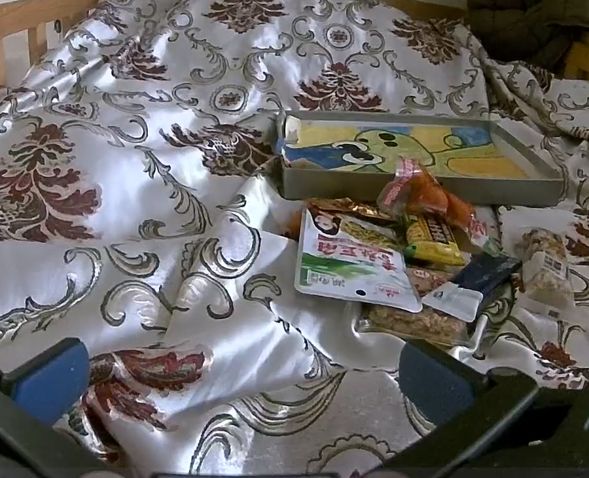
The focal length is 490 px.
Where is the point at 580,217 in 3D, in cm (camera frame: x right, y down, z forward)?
(34.6, -2.3, 51.2)

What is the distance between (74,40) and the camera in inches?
29.16

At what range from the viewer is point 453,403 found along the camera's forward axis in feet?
0.346

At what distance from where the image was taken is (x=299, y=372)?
0.954 ft

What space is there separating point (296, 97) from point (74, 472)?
2.648ft

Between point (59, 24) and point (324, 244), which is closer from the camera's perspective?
point (324, 244)

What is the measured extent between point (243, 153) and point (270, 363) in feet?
1.218

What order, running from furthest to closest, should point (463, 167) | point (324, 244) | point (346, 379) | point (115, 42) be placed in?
point (115, 42) → point (463, 167) → point (324, 244) → point (346, 379)

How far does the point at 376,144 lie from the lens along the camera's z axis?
0.707m

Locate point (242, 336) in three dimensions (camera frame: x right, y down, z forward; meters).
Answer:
(-0.032, 0.061, 0.298)

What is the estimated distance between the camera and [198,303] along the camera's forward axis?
0.335 metres

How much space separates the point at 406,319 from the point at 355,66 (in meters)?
0.663

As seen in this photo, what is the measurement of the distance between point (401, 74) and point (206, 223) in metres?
0.608

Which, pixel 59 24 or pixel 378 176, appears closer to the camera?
pixel 378 176

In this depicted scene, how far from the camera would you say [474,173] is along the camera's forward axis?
0.633 m

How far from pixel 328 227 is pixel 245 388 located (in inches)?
7.93

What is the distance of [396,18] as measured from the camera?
0.976 m

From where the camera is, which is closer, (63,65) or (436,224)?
(436,224)

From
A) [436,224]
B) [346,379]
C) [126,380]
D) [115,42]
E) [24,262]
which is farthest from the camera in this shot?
[115,42]

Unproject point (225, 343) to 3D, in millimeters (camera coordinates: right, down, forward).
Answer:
(-41, 63, 286)

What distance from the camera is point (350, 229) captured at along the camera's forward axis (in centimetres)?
44.7

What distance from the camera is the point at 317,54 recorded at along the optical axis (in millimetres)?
880

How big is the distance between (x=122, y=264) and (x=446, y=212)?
31.6 centimetres
